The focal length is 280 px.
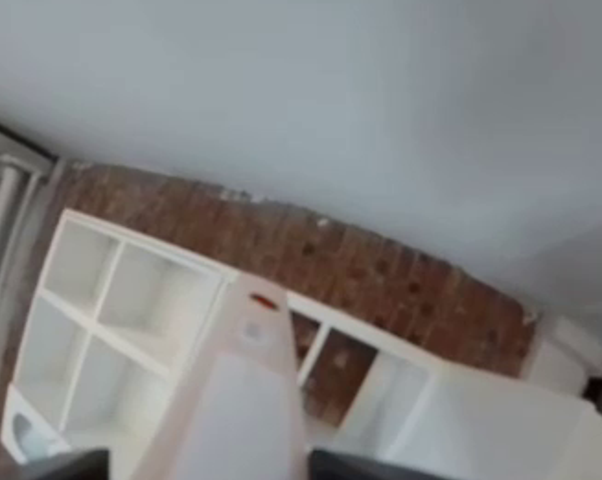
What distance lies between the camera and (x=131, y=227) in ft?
3.33

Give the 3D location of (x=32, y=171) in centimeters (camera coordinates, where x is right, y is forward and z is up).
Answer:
(-122.8, 97.2, 43.8)

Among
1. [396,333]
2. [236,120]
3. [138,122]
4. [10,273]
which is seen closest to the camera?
[236,120]

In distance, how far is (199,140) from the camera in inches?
29.27

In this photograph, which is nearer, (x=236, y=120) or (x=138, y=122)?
(x=236, y=120)

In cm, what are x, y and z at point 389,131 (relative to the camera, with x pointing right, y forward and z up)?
(15.2, 50.0, 18.4)

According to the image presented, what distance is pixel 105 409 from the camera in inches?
26.85

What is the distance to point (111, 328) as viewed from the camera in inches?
23.89

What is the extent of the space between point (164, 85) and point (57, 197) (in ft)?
3.71

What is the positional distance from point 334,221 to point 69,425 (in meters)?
1.09

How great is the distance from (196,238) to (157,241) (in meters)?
0.33

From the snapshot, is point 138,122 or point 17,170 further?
point 17,170

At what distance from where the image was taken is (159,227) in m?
1.00

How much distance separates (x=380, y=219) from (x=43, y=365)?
1.26 metres

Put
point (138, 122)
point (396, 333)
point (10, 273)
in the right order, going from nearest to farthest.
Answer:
point (138, 122), point (396, 333), point (10, 273)

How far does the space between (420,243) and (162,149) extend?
84.0 cm

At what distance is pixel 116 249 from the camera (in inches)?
35.95

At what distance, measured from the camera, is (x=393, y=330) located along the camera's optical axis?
832mm

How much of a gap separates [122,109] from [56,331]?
31.84 inches

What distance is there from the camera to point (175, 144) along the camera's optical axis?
31.44 inches

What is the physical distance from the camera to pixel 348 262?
0.90 meters

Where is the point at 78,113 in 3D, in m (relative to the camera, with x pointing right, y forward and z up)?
(-0.651, 0.706, 0.461)

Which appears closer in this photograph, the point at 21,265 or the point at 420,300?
the point at 420,300
